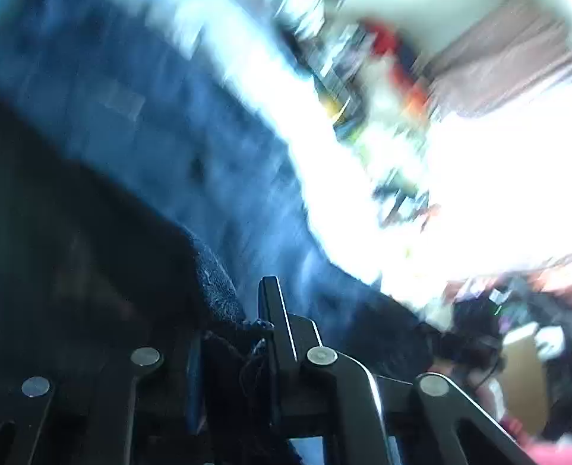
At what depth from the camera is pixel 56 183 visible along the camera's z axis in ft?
0.67

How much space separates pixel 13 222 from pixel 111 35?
26.1cm

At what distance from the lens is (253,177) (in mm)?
460

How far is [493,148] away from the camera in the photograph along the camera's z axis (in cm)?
220.4

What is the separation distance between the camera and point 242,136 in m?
0.48

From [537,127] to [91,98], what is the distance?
264.8 cm

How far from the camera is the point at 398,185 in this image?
202.1cm

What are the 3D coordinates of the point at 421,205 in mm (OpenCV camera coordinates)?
(831, -148, 2130)

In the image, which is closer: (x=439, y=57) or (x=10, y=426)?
(x=10, y=426)

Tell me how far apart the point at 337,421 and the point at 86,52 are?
1.174ft

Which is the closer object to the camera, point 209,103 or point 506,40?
point 209,103

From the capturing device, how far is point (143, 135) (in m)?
0.31

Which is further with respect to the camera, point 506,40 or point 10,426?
point 506,40

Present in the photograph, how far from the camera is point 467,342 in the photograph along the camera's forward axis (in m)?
0.46

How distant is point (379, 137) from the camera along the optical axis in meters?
1.95

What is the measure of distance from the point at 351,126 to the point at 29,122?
2005mm

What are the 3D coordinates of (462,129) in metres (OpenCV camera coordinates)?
(1.278, -0.692, 2.324)
